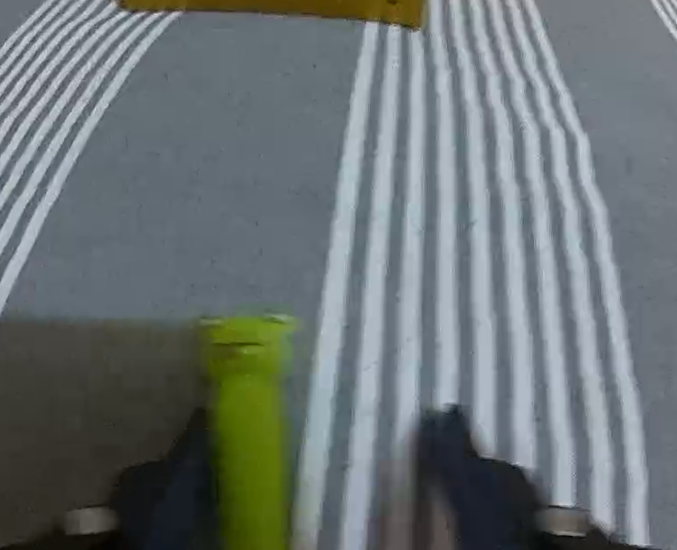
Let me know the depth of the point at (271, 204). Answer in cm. 16.2 centimetres.
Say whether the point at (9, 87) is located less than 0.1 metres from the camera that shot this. No.
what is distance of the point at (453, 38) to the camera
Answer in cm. 22.7 centimetres.
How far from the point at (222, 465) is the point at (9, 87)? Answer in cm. 19.4 centimetres.
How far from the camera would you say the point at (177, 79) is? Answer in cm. 20.0 centimetres.
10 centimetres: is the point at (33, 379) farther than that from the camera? Yes.
